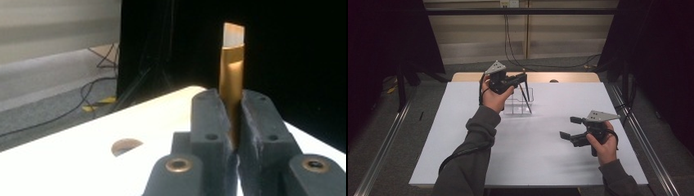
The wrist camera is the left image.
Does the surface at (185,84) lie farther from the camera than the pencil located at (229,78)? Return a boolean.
True
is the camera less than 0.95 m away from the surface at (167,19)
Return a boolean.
False
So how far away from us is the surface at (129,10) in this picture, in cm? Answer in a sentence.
The surface at (129,10) sits 132.4 cm from the camera.
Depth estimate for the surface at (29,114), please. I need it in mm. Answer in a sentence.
The camera sees the surface at (29,114) at a depth of 1616 mm.
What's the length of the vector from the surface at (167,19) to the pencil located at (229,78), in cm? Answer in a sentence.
The straight-line distance between the surface at (167,19) and the pencil located at (229,78) is 137.9 cm.
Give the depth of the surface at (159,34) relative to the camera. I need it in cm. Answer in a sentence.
The distance from the camera to the surface at (159,34) is 147.3 cm.
